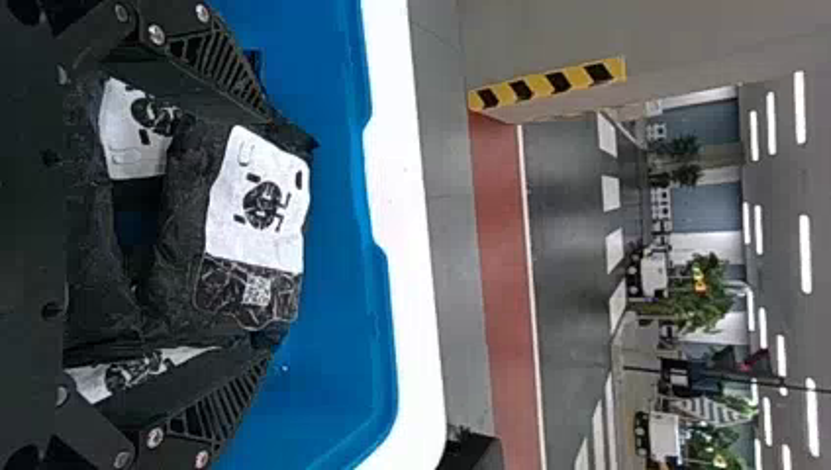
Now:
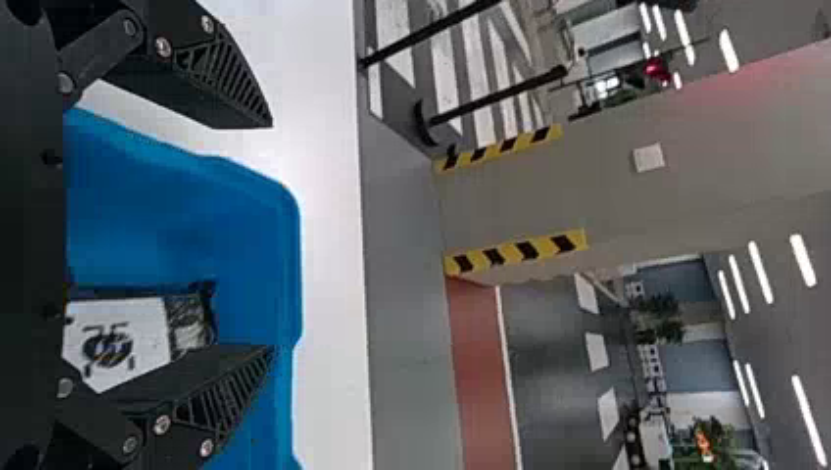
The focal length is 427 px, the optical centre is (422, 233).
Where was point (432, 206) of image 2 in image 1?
[454, 33]
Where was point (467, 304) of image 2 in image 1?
[489, 142]
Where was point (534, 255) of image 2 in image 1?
[565, 88]
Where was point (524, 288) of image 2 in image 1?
[545, 128]
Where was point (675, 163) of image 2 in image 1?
out of view
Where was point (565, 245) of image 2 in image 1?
[601, 76]
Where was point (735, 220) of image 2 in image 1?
[806, 39]
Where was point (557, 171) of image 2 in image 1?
out of view
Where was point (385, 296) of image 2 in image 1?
hidden
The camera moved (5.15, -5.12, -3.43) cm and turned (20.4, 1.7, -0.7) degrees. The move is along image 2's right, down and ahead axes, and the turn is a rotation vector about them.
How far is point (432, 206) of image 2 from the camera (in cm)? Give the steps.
Match in image 1: (454, 33)
Lens distortion: small
With the camera's turn undone = (454, 33) rotated by (-20.4, -1.7, 0.7) degrees = (440, 198)
Shift in x = 440 − 432 = 8 px, too small to triangulate
Depth ≈ 255.3 cm
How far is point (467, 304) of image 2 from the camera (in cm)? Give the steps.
Match in image 1: (489, 142)
Lens distortion: small
With the camera's turn undone = (489, 142) rotated by (-20.4, -1.7, 0.7) degrees = (475, 297)
Shift in x = 475 − 467 = 8 px, too small to triangulate
Depth ≈ 279.0 cm
